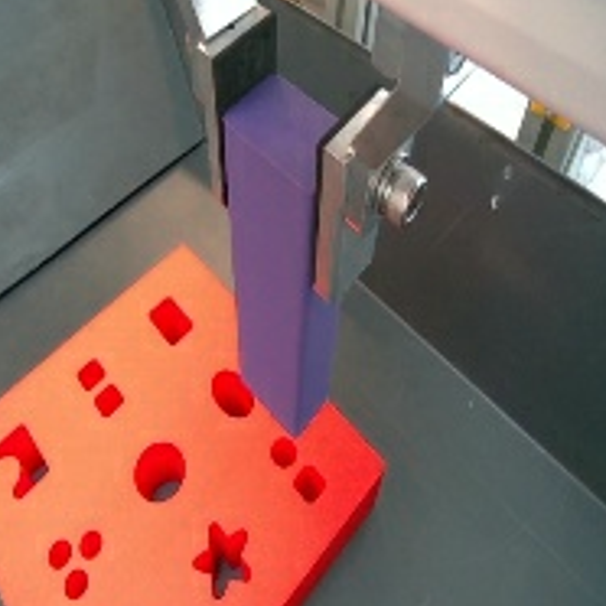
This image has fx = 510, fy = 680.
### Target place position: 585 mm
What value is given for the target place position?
The target place position is 585 mm.

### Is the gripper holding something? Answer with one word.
Yes

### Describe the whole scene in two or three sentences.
A metal gripper holds a purple rectangular bar upright above a dark grey surface. Below it is an orange-red block with holes of various shapes, including circles, squares and a star-like shape. Dark panels stand around the work area, with a brighter area visible behind them.

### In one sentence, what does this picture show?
It shows a gripper holding a purple bar near an orange-red block that has shaped holes in it.

### Which one is deeper in the image, the purple rectangle bar located at column 281, row 268 or pixel column 454, row 40?
The purple rectangle bar located at column 281, row 268

